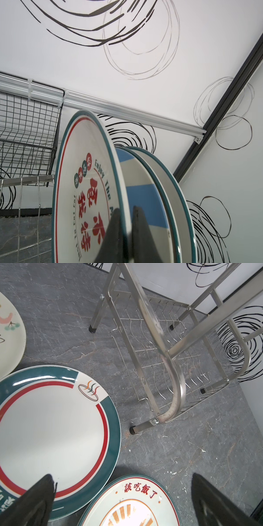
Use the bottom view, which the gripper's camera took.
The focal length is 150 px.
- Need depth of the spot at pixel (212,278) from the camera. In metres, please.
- 0.624 metres.
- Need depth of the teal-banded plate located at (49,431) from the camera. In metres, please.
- 0.216 metres.
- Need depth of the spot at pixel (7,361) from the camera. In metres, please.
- 0.208 metres.
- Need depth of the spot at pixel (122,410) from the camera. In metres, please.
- 0.305 metres.
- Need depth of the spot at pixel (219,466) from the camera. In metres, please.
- 0.415 metres.
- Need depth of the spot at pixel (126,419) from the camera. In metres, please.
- 0.304 metres.
